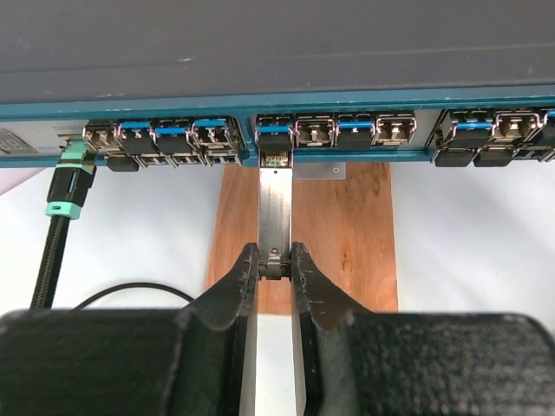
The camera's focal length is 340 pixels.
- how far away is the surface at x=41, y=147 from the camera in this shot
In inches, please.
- 6.1 in or so.
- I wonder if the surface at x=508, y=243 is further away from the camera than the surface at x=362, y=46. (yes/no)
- Yes
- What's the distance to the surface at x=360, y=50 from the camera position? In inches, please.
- It's roughly 4.7 in from the lens.
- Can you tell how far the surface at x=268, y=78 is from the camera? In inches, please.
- Around 4.7 in.
